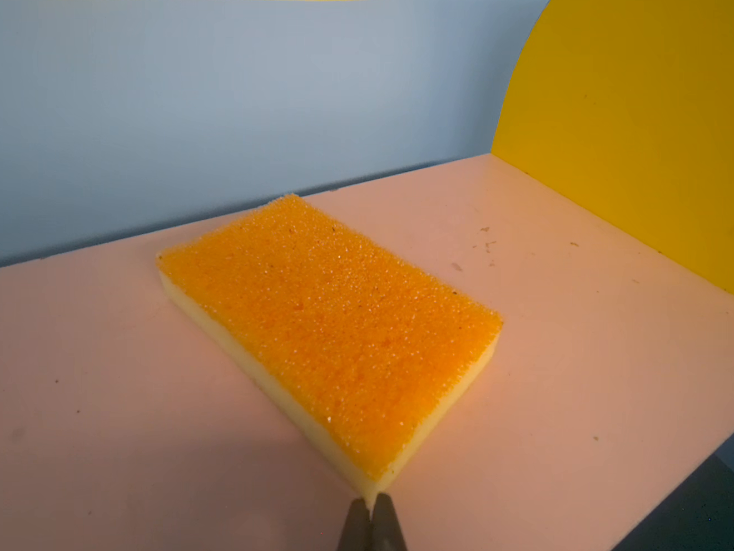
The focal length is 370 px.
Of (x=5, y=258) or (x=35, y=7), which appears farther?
(x=5, y=258)

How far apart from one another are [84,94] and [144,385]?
0.17m

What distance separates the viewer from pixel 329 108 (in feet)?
0.90

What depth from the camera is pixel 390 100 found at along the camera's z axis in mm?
292

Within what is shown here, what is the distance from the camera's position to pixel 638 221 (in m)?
0.20

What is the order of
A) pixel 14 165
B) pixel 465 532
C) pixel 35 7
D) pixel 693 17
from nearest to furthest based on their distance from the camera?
1. pixel 465 532
2. pixel 693 17
3. pixel 35 7
4. pixel 14 165

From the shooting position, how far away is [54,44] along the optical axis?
19.8 cm

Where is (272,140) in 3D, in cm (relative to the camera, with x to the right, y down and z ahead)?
(-6.7, -8.8, 27.1)

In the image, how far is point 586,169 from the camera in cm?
22.0

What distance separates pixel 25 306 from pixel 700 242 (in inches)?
11.82

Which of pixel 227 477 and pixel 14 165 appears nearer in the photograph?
pixel 227 477

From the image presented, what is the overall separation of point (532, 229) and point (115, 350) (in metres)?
0.20

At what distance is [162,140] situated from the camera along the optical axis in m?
0.24

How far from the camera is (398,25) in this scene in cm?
26.4

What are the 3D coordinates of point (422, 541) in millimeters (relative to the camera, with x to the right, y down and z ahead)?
(15, 67, 97)

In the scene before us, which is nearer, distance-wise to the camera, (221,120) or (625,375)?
(625,375)

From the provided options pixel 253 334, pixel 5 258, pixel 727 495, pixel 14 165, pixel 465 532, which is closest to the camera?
pixel 465 532

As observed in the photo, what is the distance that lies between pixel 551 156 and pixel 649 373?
0.461 ft

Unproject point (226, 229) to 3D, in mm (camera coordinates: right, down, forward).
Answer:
(-62, -18, 166)

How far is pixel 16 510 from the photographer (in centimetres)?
9.8

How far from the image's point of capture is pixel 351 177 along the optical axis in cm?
31.5

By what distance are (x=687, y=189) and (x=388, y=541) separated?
204 mm

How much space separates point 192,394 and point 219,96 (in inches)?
7.36
